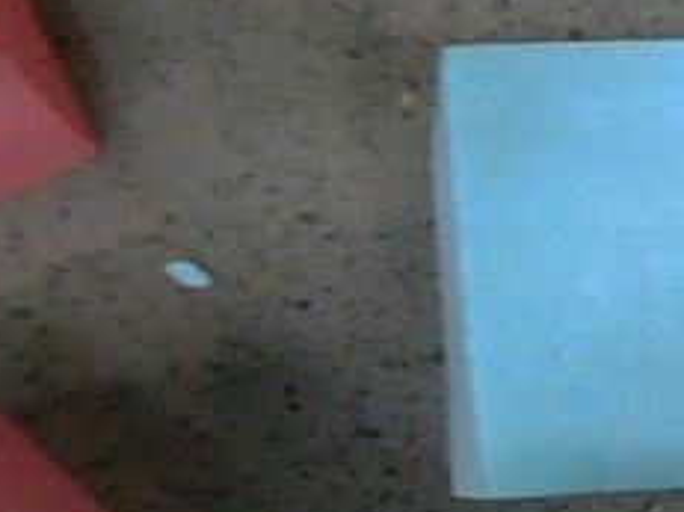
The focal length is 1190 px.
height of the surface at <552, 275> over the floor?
59 millimetres.
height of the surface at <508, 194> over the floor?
59 millimetres.
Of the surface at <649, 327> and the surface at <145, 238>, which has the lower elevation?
The surface at <145, 238>.
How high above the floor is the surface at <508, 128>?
59 millimetres.
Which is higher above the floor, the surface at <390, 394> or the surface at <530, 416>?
The surface at <530, 416>.
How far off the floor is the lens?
200 millimetres.
